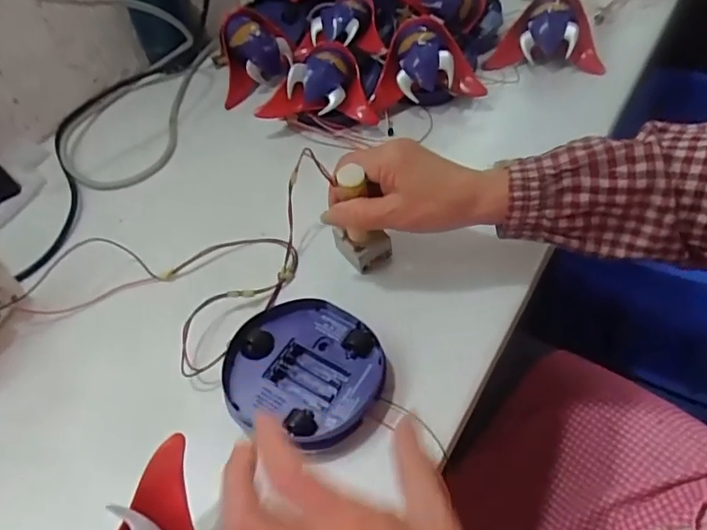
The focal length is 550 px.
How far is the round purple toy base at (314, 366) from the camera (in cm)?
39.0
